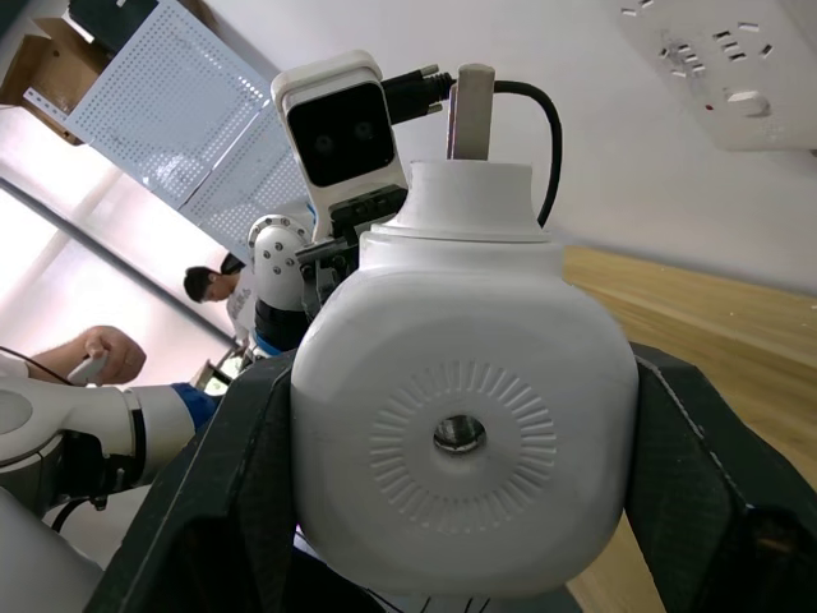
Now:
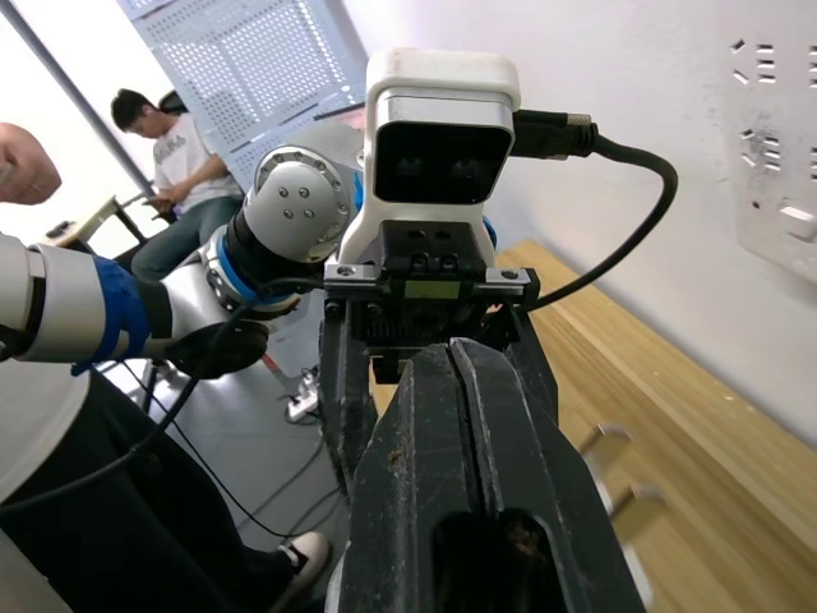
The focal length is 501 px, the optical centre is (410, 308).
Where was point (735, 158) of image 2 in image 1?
[669, 78]
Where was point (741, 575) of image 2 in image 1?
out of view
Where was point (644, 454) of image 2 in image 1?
[747, 395]
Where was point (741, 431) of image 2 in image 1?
out of view
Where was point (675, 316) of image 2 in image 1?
[725, 250]
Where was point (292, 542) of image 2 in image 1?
out of view
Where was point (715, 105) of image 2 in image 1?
[626, 44]
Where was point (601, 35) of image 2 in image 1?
[516, 40]
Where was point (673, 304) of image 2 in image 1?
[716, 240]
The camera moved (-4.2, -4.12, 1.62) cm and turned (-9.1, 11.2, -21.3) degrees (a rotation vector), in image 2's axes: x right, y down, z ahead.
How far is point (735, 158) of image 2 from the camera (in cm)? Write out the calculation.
In image 1: (669, 78)
Lens distortion: small
Without the rotation = (669, 78) rotated by (9.1, -11.2, 21.3) degrees = (646, 97)
Shift in x = 646 - 735 = -89 px
Pixels from centre = 646 - 410 = 236 px
Depth = (focal length × move right - pixels from centre × move ahead) / shift = (501 × (-4.2) - 236 × 1.62) / (-89) = (-2104.2 - 382.32) / (-89) = -2486.52 / (-89) = 27.9 cm
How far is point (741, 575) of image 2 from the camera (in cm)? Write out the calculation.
In image 1: out of view, so can't triangulate
Depth ≈ 31.2 cm
